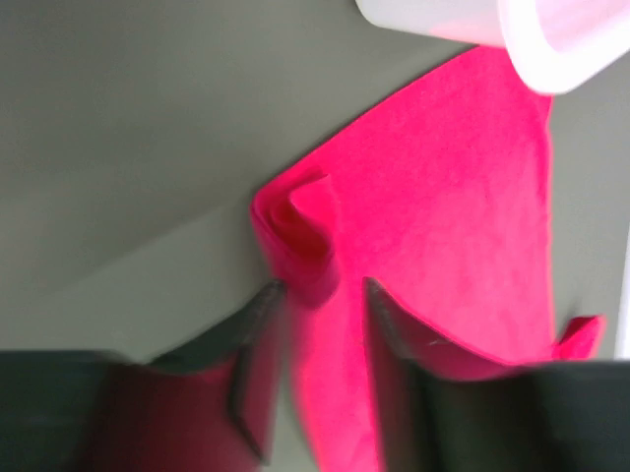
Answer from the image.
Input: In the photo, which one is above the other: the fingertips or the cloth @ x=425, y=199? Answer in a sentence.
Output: The cloth @ x=425, y=199 appears above the fingertips in the photo.
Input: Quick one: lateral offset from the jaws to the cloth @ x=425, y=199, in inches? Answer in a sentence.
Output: In the left-right direction, the cloth is displaced from the claw by 2.7 inches to the right.
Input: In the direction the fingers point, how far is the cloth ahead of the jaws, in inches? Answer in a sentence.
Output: The along-axis distance from the fingertips to the cloth works out to 4.1 inches.
